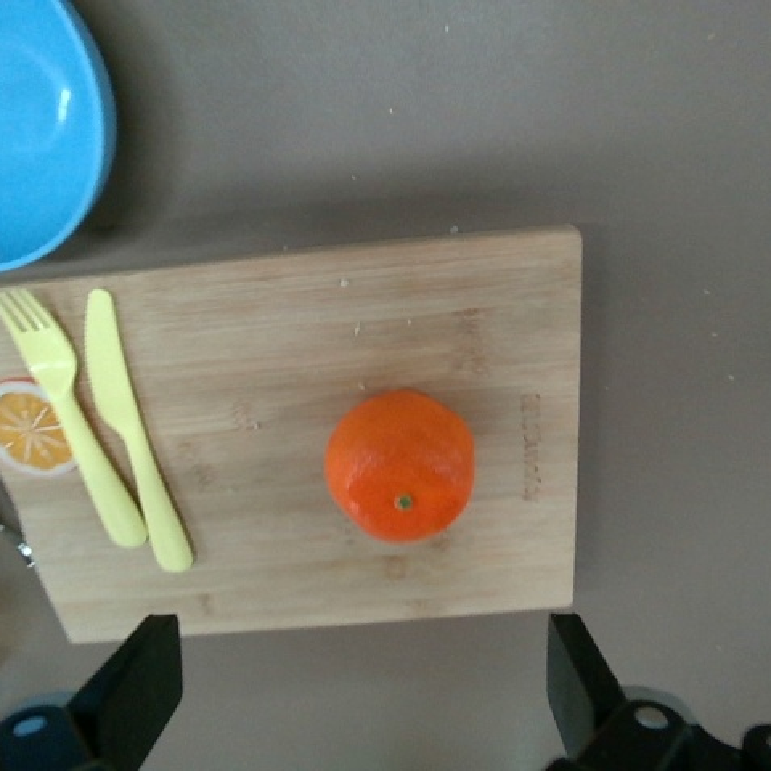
**If the robot picked up the cutting board located at 251,352, would it need to carry it left or right to reach the orange located at 402,448?
1: right
2: left**
1: right

**Is 8.3cm forward too far, in the sense that the gripper's fingertips would go past the cutting board located at 251,352?
1: Yes
2: No**
2: No

